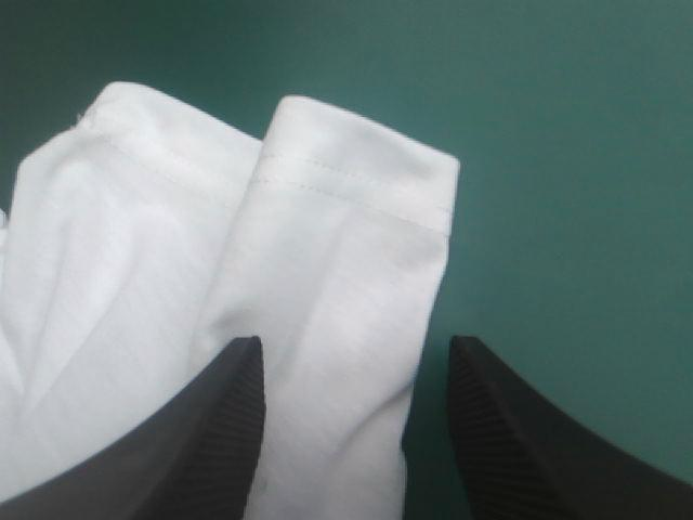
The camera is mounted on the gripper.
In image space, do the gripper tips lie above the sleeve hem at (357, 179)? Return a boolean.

False

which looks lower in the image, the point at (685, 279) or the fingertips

The fingertips

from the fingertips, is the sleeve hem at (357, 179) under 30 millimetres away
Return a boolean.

False

